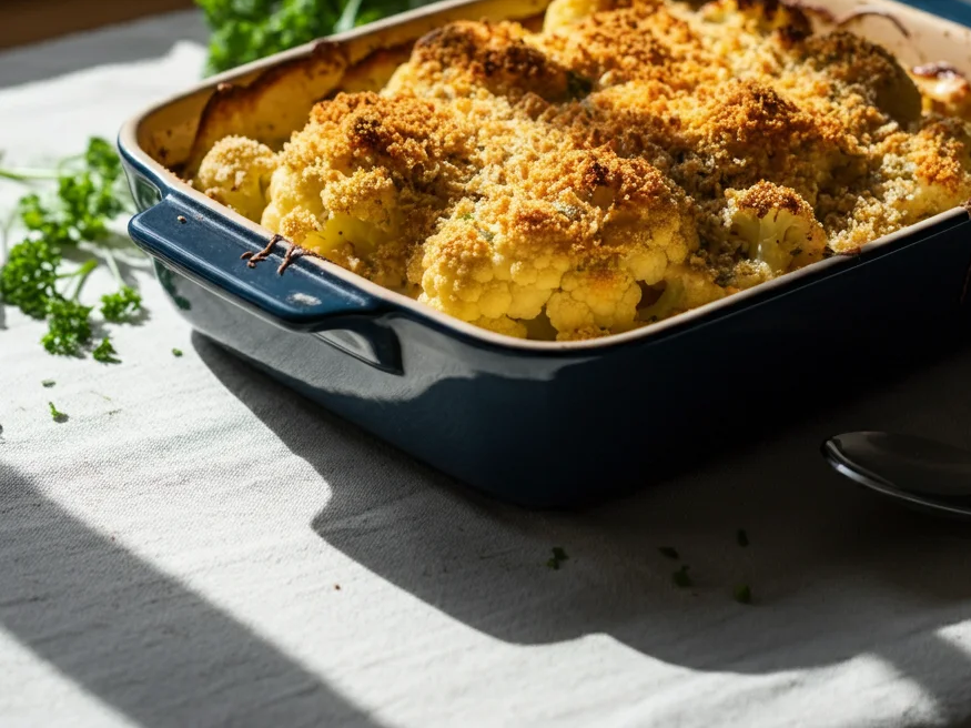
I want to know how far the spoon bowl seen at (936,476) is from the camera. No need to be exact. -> Maybe 66 cm.
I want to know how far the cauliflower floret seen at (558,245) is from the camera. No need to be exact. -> Maybe 65 cm.
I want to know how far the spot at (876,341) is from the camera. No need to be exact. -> Maybe 69 cm.
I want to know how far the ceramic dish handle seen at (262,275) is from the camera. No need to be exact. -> Maybe 64 cm.
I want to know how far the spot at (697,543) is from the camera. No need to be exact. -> Maybe 66 cm.
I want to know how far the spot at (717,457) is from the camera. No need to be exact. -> Maybe 69 cm.
